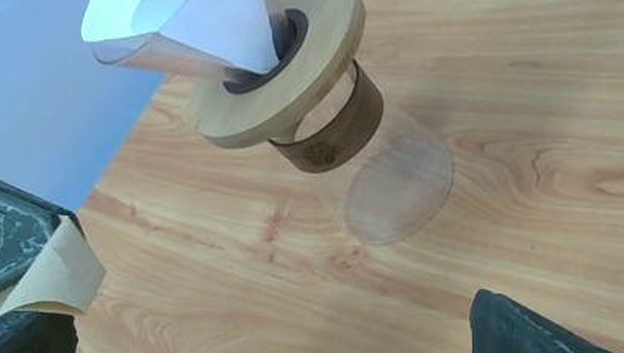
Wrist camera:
Camera distance of the spot at pixel (621, 206)? Tell me briefly.
Answer:
Looks like 36.8 centimetres.
From this vantage point, how far off is the spot at pixel (596, 260)? Tell me briefly.
Answer:
About 35.8 centimetres from the camera.
What's the range from the camera to the spot at pixel (219, 47)? Tell me briefly.
Answer:
Somewhere near 33.8 centimetres.
What distance separates the spot at pixel (451, 264) from the camera? Tell me briefly.
Answer:
Roughly 41.1 centimetres from the viewpoint.
Which one is more in the foreground, the spot at pixel (387, 77) or the spot at pixel (166, 49)? Tell me briefly.
Answer:
The nearer one is the spot at pixel (166, 49).
Range to the spot at pixel (424, 141)? Tell me briefly.
Answer:
Maybe 46.6 centimetres.
Tell me the distance between the spot at pixel (451, 264) and the spot at pixel (621, 206). Tell me briefly.
Answer:
Best guess: 9.9 centimetres.
